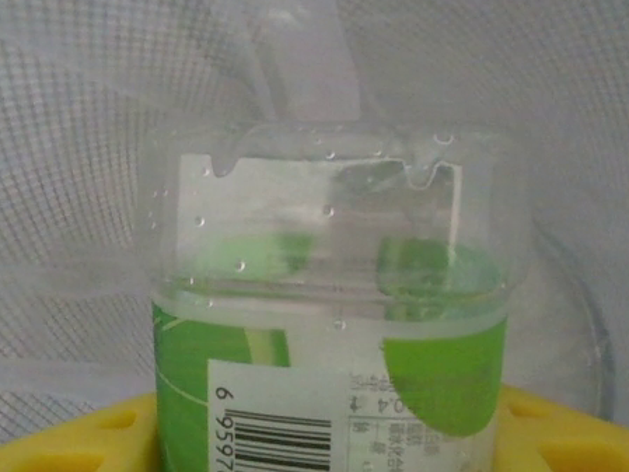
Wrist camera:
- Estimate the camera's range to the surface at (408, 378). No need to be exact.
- 6cm
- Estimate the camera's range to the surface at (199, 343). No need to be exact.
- 7cm
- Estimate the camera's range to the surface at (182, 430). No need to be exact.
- 7cm
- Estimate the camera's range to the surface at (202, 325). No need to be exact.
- 7cm
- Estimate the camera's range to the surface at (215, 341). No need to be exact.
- 7cm
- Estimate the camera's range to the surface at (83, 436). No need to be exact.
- 7cm
